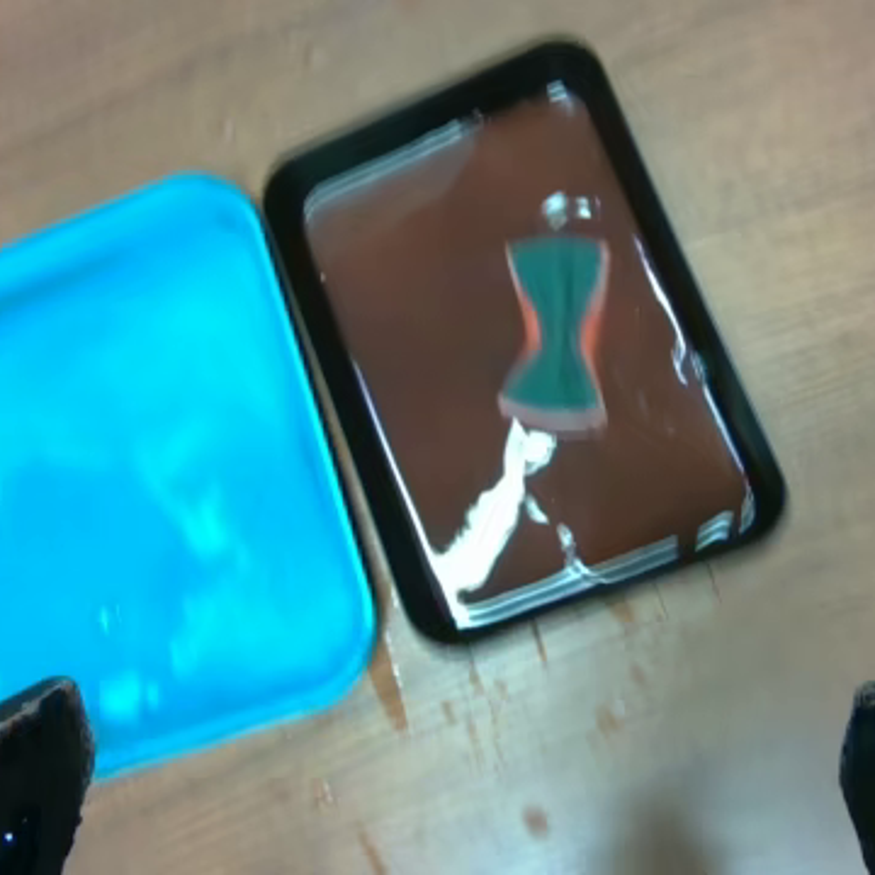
### If the robot picked up the turquoise tray at x=10, y=489, which way would it have to carry it in the image to reach the dark tray at x=424, y=319, down or up?
up

### Which way does the turquoise tray at x=10, y=489 need to move, left or right, to be horizontally centred in the photo?
right

### Which way must the dark tray at x=424, y=319 move to reach the turquoise tray at x=10, y=489, left or right?
left

### Does the dark tray at x=424, y=319 have a width smaller than 40 cm?
yes

